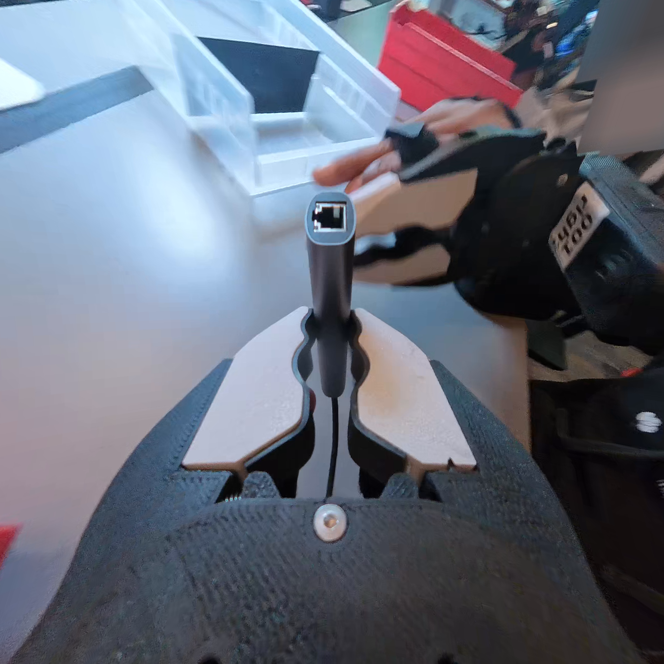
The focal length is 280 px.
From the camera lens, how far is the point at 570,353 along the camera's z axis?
1.22 m

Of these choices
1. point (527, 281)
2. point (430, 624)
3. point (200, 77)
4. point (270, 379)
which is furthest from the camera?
point (527, 281)

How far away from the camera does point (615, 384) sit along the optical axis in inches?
11.10

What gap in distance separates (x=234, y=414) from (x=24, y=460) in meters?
0.18

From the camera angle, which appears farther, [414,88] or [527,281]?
[414,88]

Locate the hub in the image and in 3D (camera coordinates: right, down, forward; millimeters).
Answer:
(329, 283), at (-1, -16, 94)

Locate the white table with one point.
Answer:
(107, 269)

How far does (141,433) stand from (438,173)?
0.770 ft

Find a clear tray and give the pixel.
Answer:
(287, 118)

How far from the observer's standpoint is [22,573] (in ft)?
0.47

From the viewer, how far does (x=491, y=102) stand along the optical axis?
16.5 cm

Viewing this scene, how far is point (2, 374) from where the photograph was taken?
0.581ft

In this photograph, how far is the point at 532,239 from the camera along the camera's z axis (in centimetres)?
17.7

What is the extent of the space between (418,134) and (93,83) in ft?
1.36

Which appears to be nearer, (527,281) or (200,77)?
(200,77)

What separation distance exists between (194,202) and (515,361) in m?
0.40

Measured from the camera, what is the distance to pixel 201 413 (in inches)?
2.95

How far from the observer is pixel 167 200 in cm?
28.1

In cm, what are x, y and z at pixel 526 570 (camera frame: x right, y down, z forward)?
(3.1, 3.8, 4.4)

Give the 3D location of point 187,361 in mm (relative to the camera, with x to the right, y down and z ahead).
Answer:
(-112, 23, 216)
